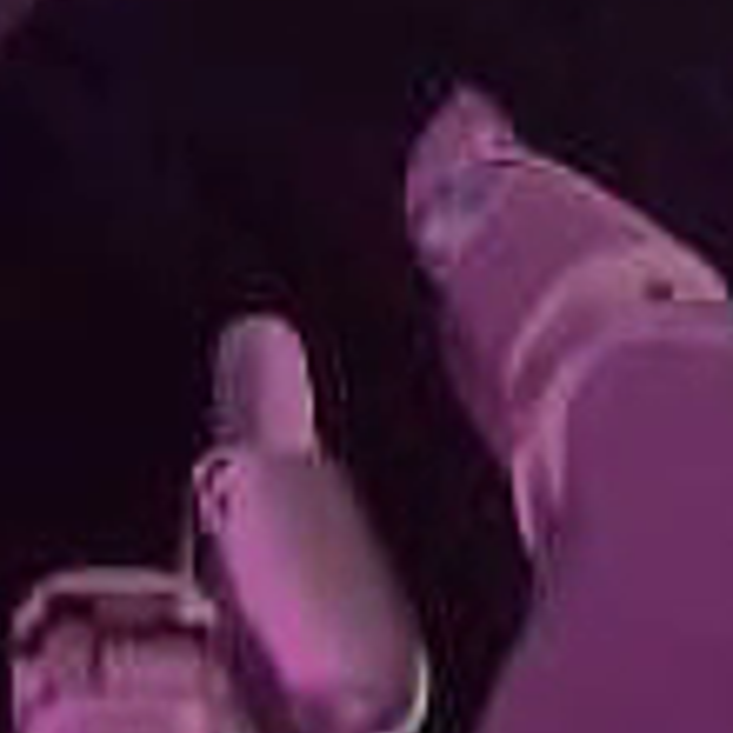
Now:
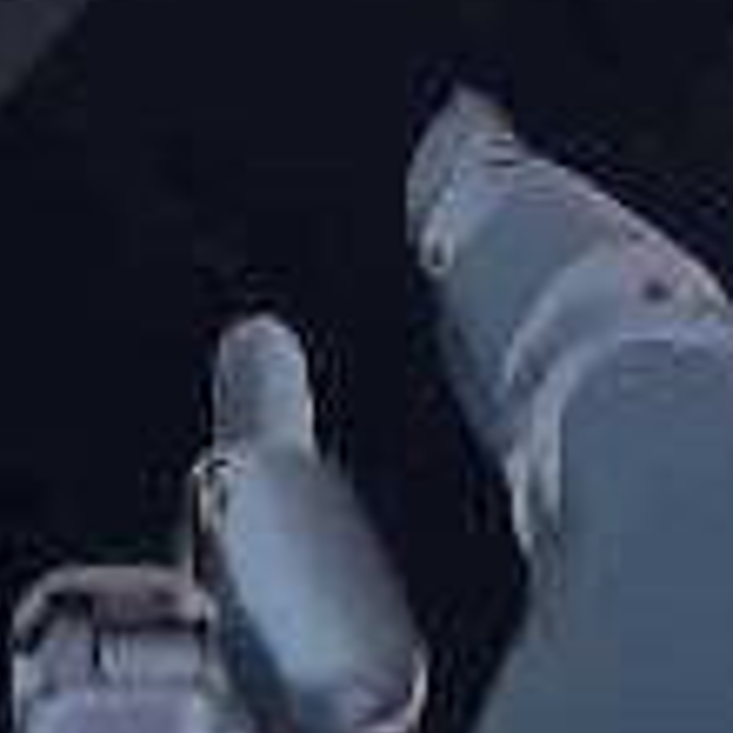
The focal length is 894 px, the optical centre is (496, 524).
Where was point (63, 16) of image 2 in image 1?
[25, 2]
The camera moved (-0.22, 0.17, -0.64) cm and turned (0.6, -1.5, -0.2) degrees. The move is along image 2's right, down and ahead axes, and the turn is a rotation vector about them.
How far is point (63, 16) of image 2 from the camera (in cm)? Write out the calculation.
Same point in image 1: (25, 2)
Lens distortion: too large to triangulate
Depth: about 29.1 cm
